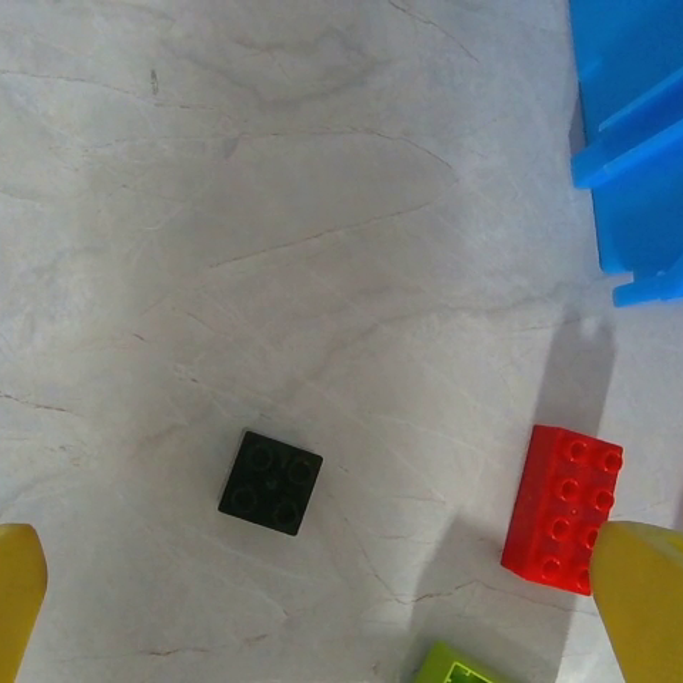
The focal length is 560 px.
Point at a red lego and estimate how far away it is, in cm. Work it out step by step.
Position in the image: (565, 498)
Opposite edges: (544, 583), (581, 435)
Size in the image = √((581 - 544)² + (583 - 435)²) = 153 px
Real size ≈ 6.1 cm
Depth = focal length · real size / size in the image = 560 · 6.1 / 153 = 22.3 cm
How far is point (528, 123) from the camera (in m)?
0.26
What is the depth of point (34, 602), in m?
0.09
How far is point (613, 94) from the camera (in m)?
0.24
